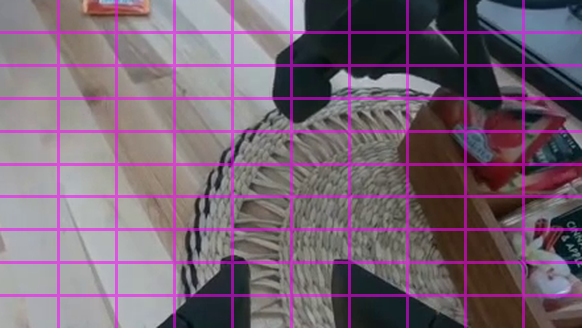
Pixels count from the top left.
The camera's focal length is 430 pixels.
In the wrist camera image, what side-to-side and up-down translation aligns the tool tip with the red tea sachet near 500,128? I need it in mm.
Right by 147 mm, up by 4 mm.
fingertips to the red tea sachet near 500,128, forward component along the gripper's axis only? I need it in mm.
173 mm.
